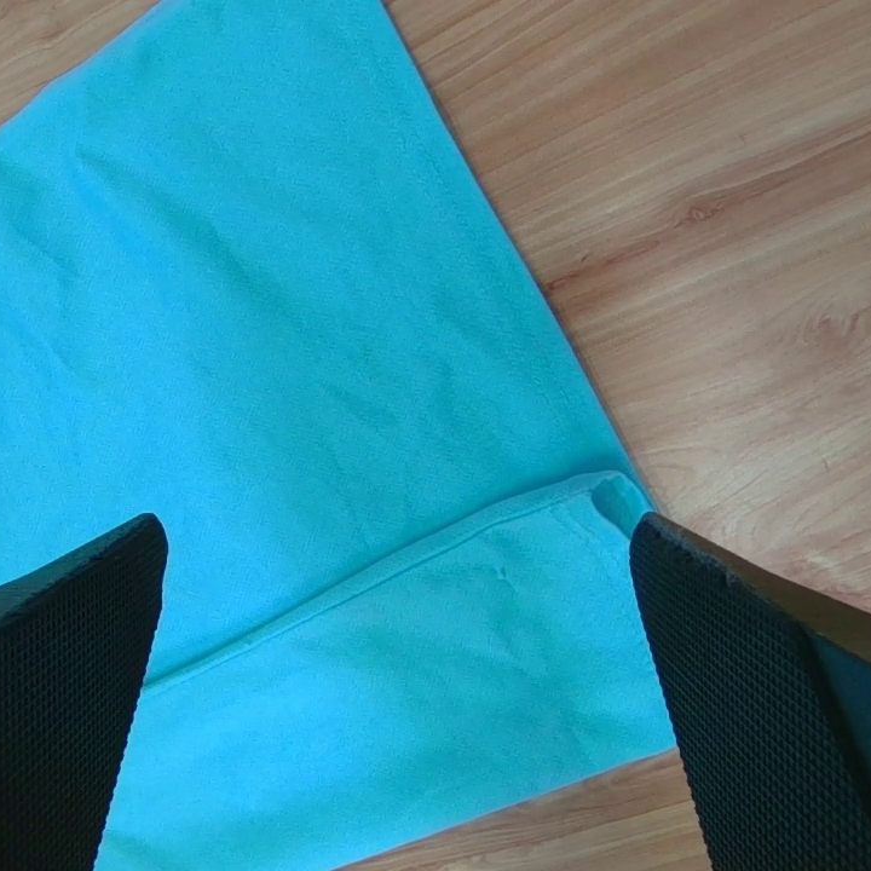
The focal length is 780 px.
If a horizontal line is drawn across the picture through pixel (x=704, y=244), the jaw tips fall below it.
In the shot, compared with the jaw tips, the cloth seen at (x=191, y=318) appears higher.
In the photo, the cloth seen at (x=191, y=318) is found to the left of the gripper.
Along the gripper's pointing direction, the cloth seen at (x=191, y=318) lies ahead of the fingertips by 15 cm.
